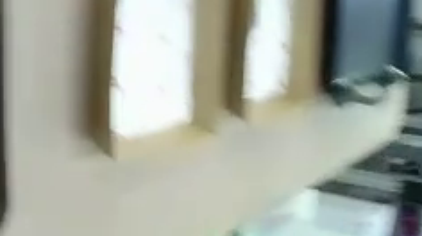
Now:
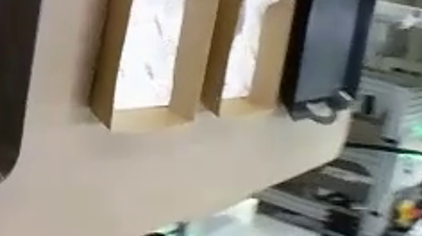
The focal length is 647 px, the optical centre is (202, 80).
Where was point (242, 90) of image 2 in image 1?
[275, 87]
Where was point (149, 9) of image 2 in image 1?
[147, 22]
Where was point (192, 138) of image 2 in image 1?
[218, 149]
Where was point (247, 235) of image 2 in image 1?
[308, 230]
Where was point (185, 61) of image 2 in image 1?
[198, 70]
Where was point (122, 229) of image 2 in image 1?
out of view
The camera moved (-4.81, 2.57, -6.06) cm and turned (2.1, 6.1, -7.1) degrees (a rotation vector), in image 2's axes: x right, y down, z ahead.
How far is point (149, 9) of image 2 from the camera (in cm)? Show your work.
Same point in image 1: (147, 22)
Lens distortion: small
Corrected for the turn = (147, 22) rotated by (-2.1, -6.1, 7.1) degrees = (83, 34)
Parallax in x = 83 − 149 = -66 px
Pixels from centre = 83 − 202 = -119 px
Depth = (focal length × move right − pixels from centre × move ahead) / parallax = (647 × (-4.81) − (-119) × (-6.06)) / (-66) = (-3112.07 − 721.14) / (-66) = -3833.21 / (-66) = 58.1 cm
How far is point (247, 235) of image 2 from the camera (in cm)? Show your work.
Same point in image 1: (308, 230)
Lens distortion: too large to triangulate
Estimated depth ≈ 110.5 cm
